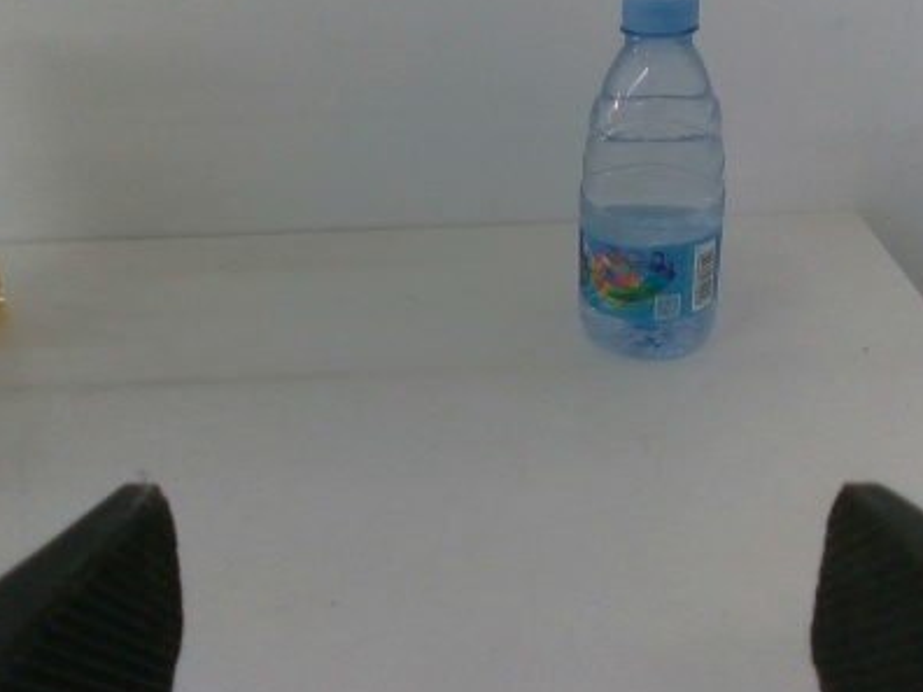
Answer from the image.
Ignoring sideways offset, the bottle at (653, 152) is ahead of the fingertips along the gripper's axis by 35 centimetres.
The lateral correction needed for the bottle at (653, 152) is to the right.
